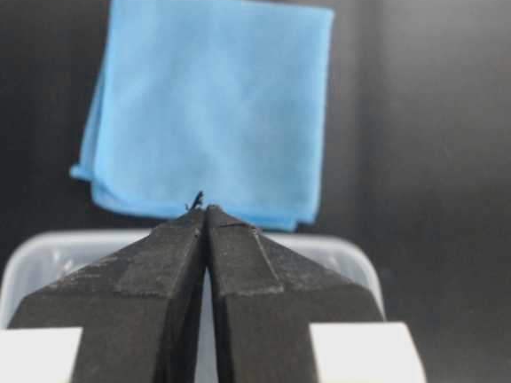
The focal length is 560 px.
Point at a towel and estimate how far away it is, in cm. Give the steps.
Location: (210, 103)
Endpoints: (94, 96), (324, 120)
Apparent size = sqrt((324 - 94)**2 + (120 - 96)**2) = 231 px
True size ~ 15.0 cm
Distance from the camera = focal length * true size / apparent size = 560 * 15.0 / 231 = 36.4 cm
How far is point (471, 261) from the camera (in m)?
0.364
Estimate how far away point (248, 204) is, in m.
0.357
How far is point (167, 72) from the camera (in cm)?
35.9
